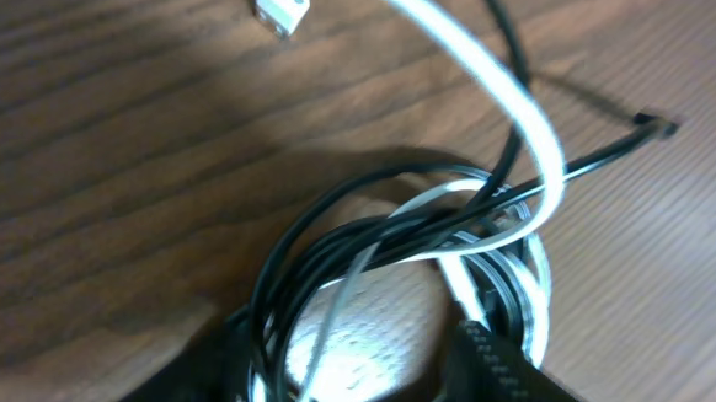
Prompt: camera to the point at (15,171) distance pls
Response: 0.106 m

Prompt: am i right that the point at (546,90) is further from camera than the point at (91,397)
Response: yes

Prompt: Which object, the point at (708,91) or the point at (119,368), has more distance to the camera?
Response: the point at (708,91)

Prompt: Is the point at (556,370) more in the foreground than the point at (92,156)?
Response: no

